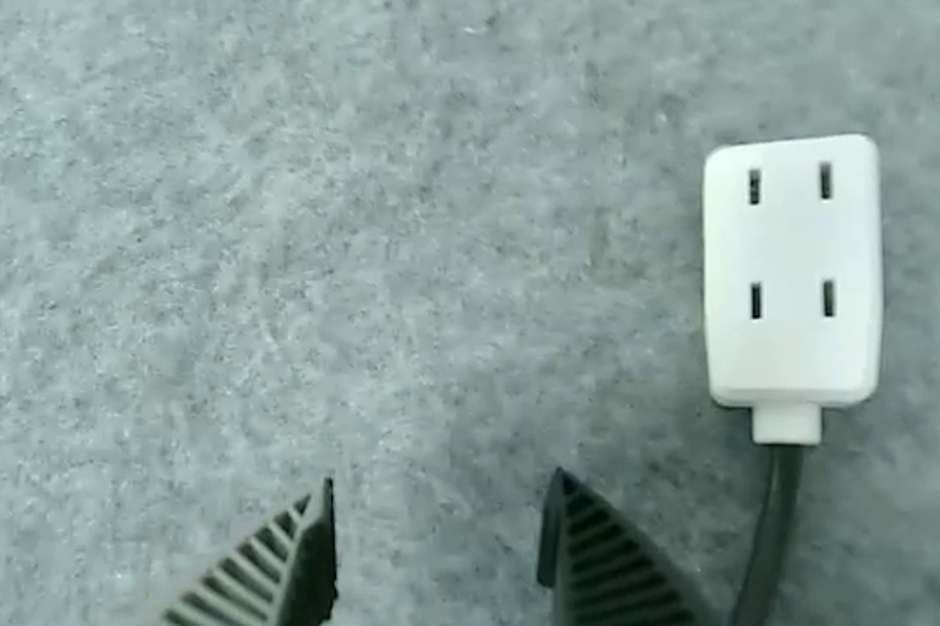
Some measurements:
The distance from the camera to the white outlet socket seen at (789, 271) is 143 mm.
Lengthwise, the white outlet socket seen at (789, 271) comes in at around 56 mm.
